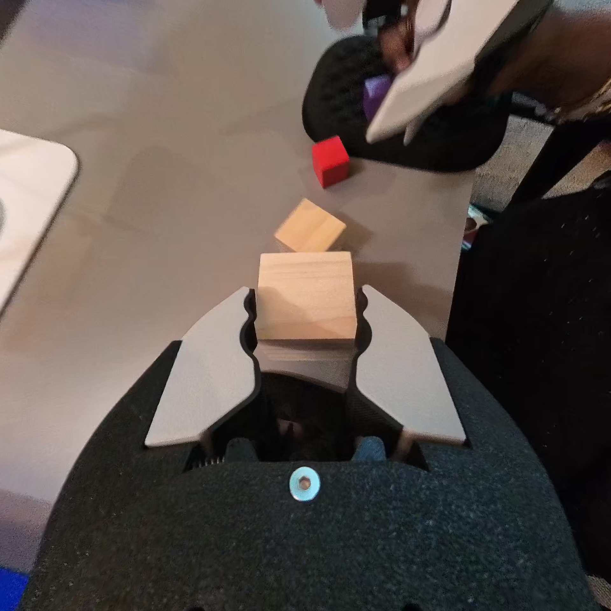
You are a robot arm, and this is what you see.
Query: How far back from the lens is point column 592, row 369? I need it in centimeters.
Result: 18.9 cm.
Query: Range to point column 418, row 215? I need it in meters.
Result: 0.227 m.
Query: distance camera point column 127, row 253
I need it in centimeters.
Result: 24.1 cm.
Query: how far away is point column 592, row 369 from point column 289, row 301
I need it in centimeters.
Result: 23.3 cm.
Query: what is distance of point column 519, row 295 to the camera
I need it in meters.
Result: 0.217 m.
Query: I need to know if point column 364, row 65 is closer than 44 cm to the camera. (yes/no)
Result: Yes.
